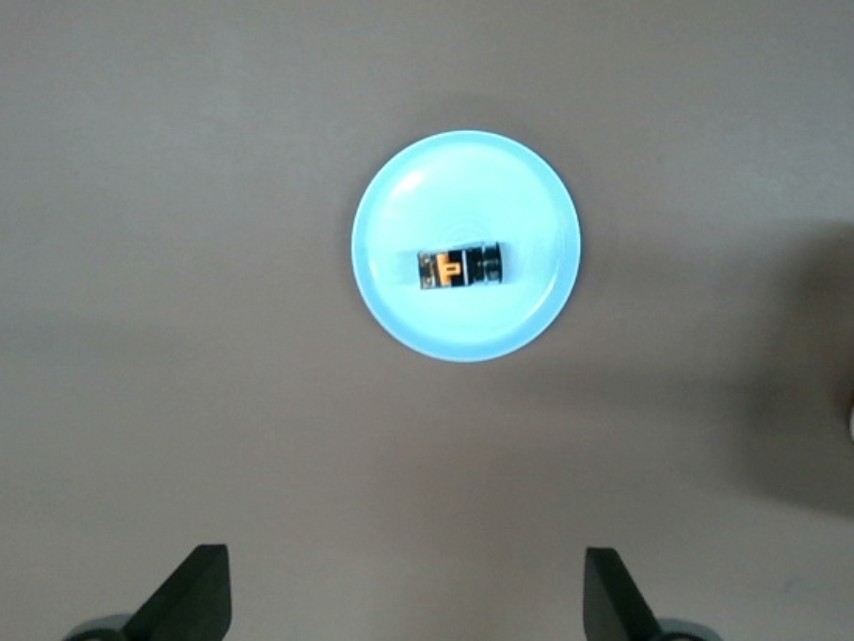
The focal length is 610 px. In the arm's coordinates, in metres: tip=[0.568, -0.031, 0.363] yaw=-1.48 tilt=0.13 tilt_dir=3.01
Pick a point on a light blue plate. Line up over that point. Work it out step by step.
Light blue plate: at (459, 189)
Going straight down, the gripper lands at: (445, 334)
Error right in the picture: about 0.013 m
Error up in the picture: about 0.121 m
Picture right, in the arm's axes = (cos(yaw), sin(yaw)) = (cos(-1.48), sin(-1.48)) = (0.091, -0.996)
Picture up, in the arm's axes = (-sin(yaw), cos(yaw)) = (0.996, 0.091)
Move = error right * picture right + error up * picture up = 0.013 * (0.091, -0.996) + 0.121 * (0.996, 0.091) = (0.122, -0.002) m
New position = tip + move = (0.568, -0.031) + (0.122, -0.002) = (0.690, -0.033) m
Length of the move = sqrt(0.122^2 + (-0.002)^2) = 0.122 m
Lined up before the move (within 0.02 m)? 0.122 >= 0.02, so no
